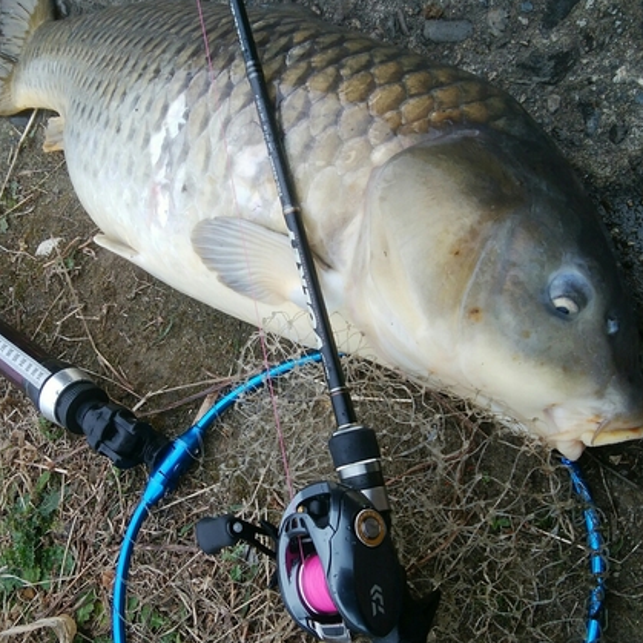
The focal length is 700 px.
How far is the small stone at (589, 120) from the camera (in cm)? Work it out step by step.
Endpoints: (585, 101), (594, 135)
Physical size ≈ 2.8 cm
Apparent size = √((594 - 585)² + (135 - 101)²) = 35 px
Depth = focal length × physical size / apparent size = 700 × 2.8 / 35 = 56.0 cm
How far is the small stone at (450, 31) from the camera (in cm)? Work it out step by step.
Endpoints: (422, 31), (472, 31)
Physical size ≈ 4.4 cm
Apparent size = 472 - 422 = 50 px
Depth = focal length × physical size / apparent size = 700 × 4.4 / 50 = 61.6 cm
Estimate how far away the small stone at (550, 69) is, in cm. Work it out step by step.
Endpoints: (516, 65), (575, 64)
Physical size ≈ 4.8 cm
Apparent size = √((575 - 516)² + (65 - 64)²) = 59 px
Depth = focal length × physical size / apparent size = 700 × 4.8 / 59 = 56.9 cm
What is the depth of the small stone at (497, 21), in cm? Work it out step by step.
Endpoints: (497, 8), (497, 37)
Physical size ≈ 2.5 cm
Apparent size = 37 - 8 = 29 px
Depth = focal length × physical size / apparent size = 700 × 2.5 / 29 = 60.3 cm
